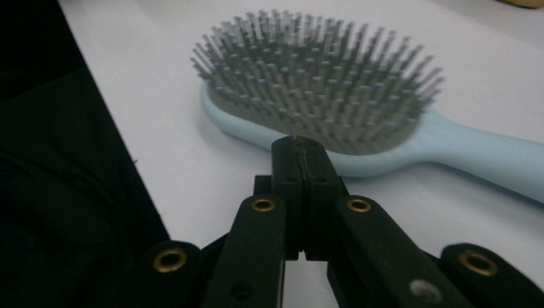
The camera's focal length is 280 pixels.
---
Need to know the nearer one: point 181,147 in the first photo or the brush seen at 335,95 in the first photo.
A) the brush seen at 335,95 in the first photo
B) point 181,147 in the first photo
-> A
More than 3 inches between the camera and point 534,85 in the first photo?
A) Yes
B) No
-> A
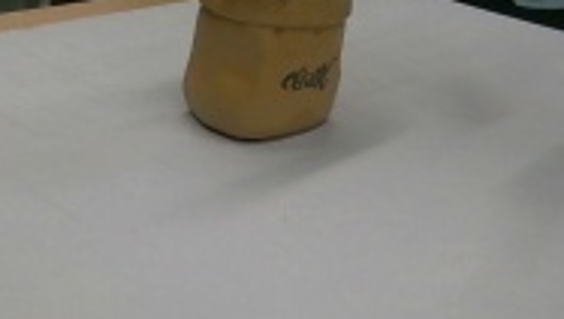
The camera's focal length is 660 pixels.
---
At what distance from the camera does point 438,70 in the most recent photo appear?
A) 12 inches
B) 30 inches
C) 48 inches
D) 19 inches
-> D
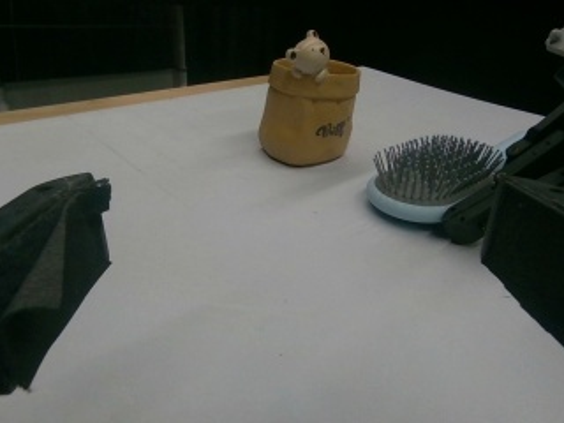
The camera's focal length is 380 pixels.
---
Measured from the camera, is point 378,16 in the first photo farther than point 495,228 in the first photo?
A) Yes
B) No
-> A
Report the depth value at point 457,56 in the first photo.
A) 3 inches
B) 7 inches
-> B
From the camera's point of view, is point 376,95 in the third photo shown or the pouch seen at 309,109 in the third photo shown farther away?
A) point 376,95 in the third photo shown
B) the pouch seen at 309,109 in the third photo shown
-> A
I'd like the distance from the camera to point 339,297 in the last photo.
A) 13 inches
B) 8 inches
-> B
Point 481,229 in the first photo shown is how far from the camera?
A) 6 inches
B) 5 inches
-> B
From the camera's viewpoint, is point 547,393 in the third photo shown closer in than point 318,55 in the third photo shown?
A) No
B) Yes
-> B
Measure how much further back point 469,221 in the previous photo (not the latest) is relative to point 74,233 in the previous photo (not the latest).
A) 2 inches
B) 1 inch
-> A
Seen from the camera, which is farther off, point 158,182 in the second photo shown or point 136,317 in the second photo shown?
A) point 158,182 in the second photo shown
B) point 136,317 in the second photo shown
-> A
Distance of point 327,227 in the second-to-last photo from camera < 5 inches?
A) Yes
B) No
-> B
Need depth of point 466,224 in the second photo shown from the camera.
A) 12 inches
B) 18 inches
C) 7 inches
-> A
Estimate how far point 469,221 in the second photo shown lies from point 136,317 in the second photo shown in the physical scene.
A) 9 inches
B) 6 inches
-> B
